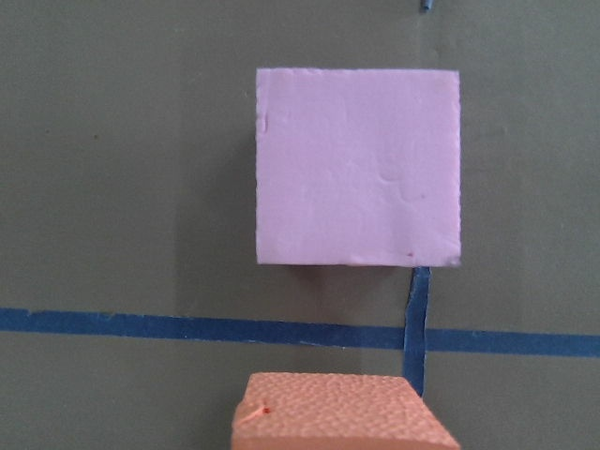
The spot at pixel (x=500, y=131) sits 19.7 cm from the camera.
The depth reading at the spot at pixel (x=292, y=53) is 19.3 cm.
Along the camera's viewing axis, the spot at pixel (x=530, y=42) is 19.9 cm out.
